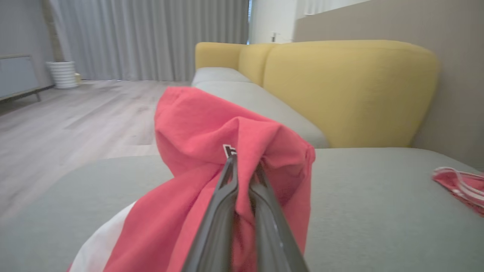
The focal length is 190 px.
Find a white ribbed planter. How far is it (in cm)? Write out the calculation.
Position in the image: (62, 71)
Opposite edges: (52, 76), (74, 72)
Size in pixels = √((74 − 52)² + (76 − 72)²) = 22 px
Actual size ≈ 28.7 cm
Distance = focal length × actual size ÷ size in pixels = 190 × 28.7 ÷ 22 = 247.9 cm
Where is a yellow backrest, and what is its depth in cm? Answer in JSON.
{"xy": [357, 84], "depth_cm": 62.9}
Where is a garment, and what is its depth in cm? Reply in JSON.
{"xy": [205, 127], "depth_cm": 12.8}
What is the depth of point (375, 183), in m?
0.369
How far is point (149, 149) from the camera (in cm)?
119.6
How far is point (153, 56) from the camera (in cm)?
326.4
